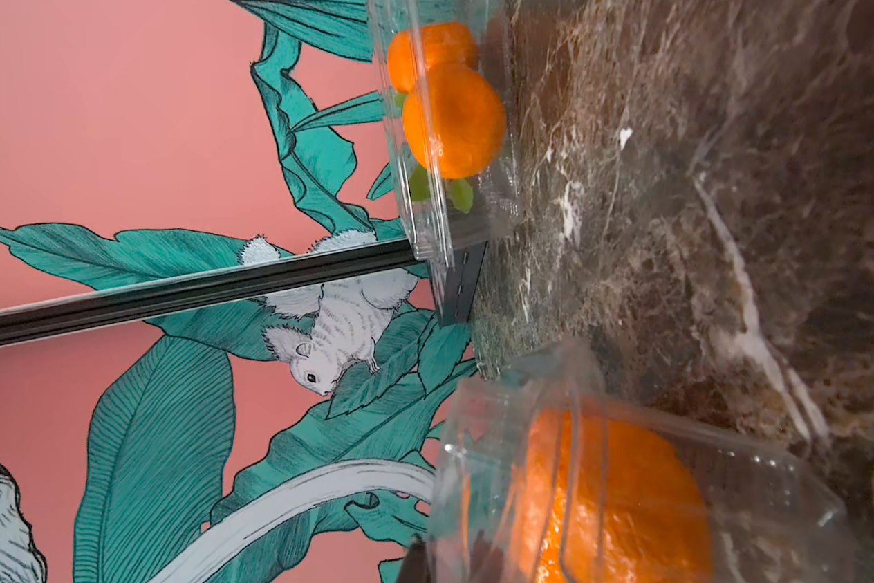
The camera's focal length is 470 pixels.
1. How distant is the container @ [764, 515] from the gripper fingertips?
9.3 cm.
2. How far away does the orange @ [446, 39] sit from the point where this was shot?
28.5 cm.
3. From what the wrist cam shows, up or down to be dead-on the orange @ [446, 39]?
Up.
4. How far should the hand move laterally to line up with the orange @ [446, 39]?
Left: 0.3 cm.
